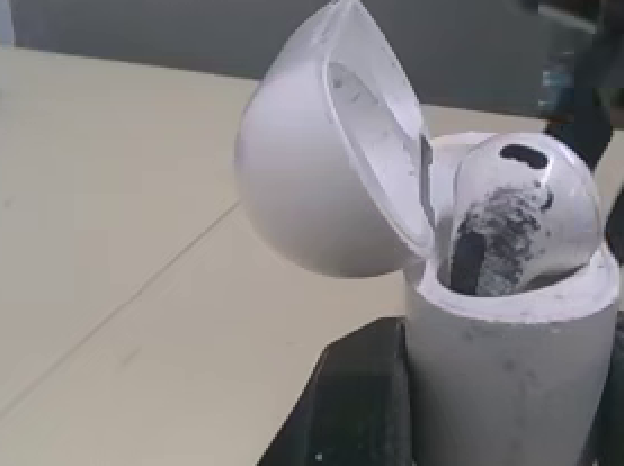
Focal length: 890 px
From this vantage point, how far off is the surface at x=431, y=392 (millimetres)? Answer in a sentence.
The camera sees the surface at x=431, y=392 at a depth of 80 mm.
What distance separates the surface at x=393, y=399 from the camera (millimetres)? Answer in a sentence.
From the lens, the surface at x=393, y=399 is about 74 mm away.
Looking at this photo, would you say the surface at x=111, y=332 is nearer to the camera than the surface at x=424, y=167?
No.
Which is further into the scene, the surface at x=219, y=217 or the surface at x=287, y=235? Answer in a sentence.
Measured from the camera, the farther of the surface at x=219, y=217 and the surface at x=287, y=235 is the surface at x=219, y=217.
Give me the direct distance from the surface at x=431, y=392 to the surface at x=465, y=140. [millimetres] Answer in a sentence.
Going straight from the surface at x=431, y=392 to the surface at x=465, y=140 covers 25 mm.
For this image, determine the depth of the surface at x=465, y=140. [millimetres] Answer in a sentence.
The range from the camera to the surface at x=465, y=140 is 86 mm.
